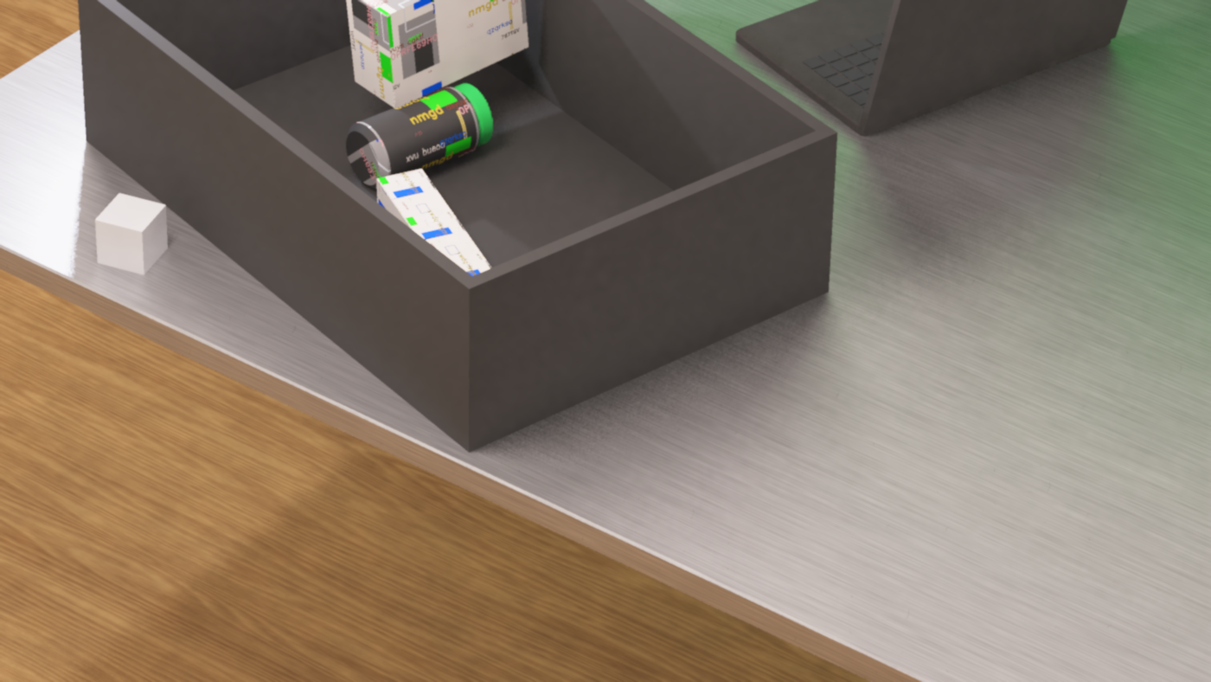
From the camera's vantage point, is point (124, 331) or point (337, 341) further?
point (124, 331)

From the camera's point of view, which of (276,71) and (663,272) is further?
(276,71)

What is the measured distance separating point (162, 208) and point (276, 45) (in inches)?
12.12

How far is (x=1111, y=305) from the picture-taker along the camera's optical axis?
164.72 inches

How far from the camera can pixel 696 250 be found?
13.290 feet

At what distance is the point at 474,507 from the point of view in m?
5.124

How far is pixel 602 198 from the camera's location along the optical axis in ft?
14.115

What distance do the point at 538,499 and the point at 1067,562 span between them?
446mm

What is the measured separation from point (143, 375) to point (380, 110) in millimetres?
982

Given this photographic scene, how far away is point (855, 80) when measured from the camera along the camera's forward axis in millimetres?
4456

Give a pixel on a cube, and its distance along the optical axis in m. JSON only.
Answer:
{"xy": [131, 234], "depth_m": 4.174}

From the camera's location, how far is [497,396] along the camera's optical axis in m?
3.979

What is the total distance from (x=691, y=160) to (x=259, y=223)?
408 millimetres

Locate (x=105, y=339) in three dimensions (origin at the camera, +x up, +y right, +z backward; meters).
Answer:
(0.001, -0.573, -5.366)

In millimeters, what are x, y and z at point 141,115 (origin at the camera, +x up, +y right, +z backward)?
(205, -422, -4261)

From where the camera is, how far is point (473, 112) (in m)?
4.319

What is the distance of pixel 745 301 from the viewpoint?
4.125 m

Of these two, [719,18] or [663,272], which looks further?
[719,18]
